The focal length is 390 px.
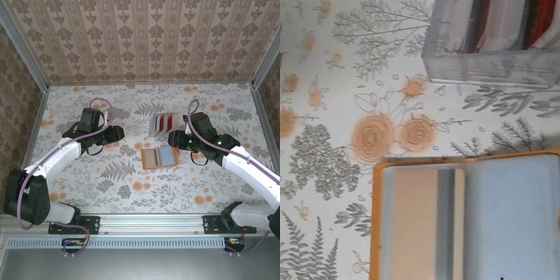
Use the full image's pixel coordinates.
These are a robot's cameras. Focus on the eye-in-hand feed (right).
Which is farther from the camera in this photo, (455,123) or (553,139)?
(455,123)

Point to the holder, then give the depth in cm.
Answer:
[477, 230], 26.0 cm

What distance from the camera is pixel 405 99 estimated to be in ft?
1.041

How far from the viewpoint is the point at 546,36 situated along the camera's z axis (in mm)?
201

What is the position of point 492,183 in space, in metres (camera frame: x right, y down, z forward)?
(0.048, 0.029, 0.259)

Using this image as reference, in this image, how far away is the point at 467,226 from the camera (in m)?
0.264

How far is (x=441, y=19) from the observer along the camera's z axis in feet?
0.863

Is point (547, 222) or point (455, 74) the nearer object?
point (547, 222)

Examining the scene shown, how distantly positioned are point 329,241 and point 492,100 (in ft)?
0.579

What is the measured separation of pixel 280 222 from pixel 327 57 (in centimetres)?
15.8

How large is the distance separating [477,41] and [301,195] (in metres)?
0.209

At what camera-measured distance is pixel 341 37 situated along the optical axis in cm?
36.2

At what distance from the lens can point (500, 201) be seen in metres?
0.254

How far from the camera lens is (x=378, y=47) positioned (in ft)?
1.115

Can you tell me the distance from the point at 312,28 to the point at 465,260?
0.261m

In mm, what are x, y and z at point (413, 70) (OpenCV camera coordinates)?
(-5, -55, 319)

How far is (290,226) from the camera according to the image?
13.76 inches

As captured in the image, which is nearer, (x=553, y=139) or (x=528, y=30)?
(x=528, y=30)
